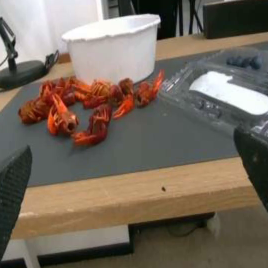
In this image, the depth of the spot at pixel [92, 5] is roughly 75.5 cm.
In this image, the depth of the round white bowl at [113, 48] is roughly 47.0 cm.
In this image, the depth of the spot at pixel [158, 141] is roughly 33.9 cm.
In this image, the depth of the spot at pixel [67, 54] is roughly 78.3 cm.
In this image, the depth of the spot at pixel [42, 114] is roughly 43.1 cm.
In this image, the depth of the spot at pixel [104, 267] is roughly 116.3 cm.
